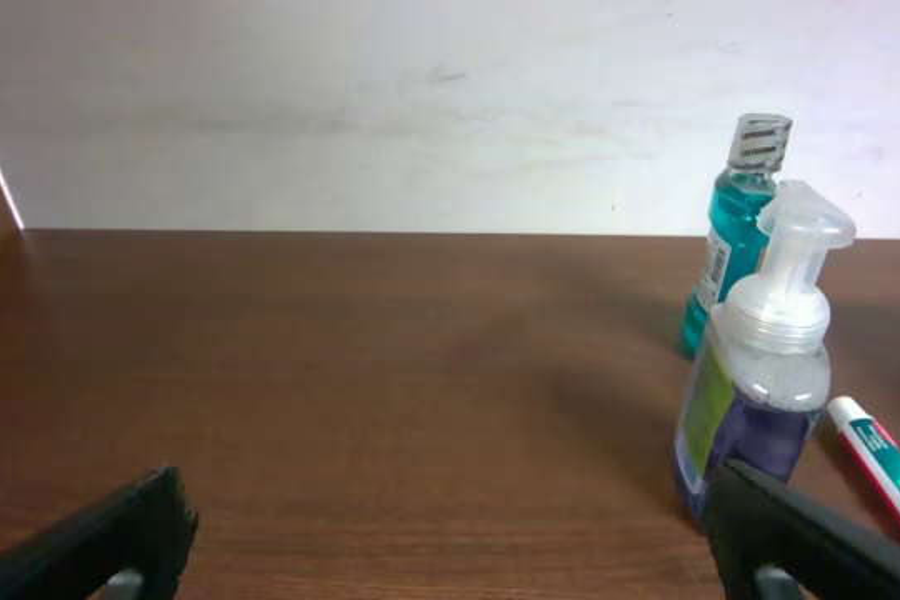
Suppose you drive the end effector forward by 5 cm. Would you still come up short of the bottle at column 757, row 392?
yes

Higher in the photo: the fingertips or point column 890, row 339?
point column 890, row 339

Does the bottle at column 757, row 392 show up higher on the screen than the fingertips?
yes

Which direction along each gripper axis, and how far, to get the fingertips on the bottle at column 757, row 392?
5.2 in right; 2.6 in down; 4.8 in forward

